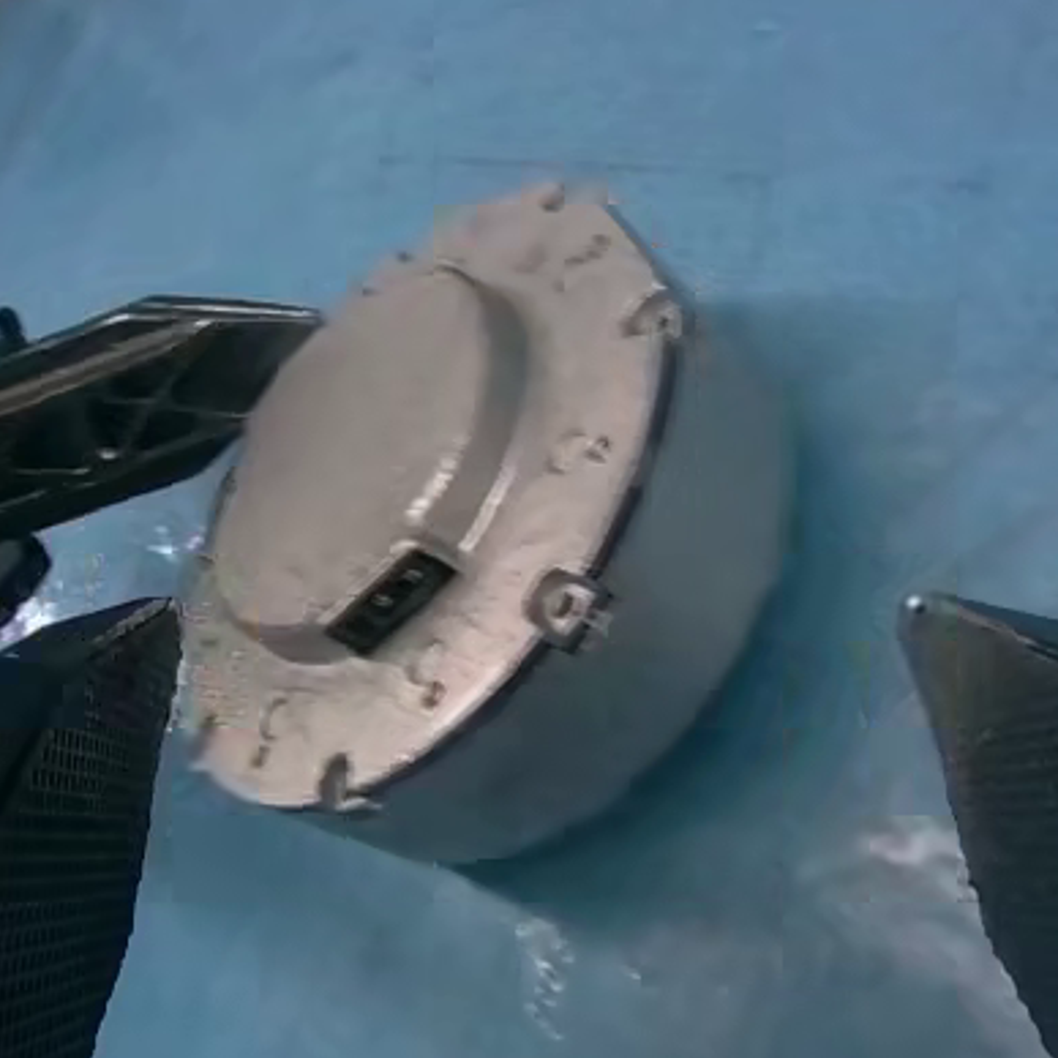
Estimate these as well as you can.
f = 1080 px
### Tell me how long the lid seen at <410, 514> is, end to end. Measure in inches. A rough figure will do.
4 in

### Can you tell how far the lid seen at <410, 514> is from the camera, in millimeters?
133 mm

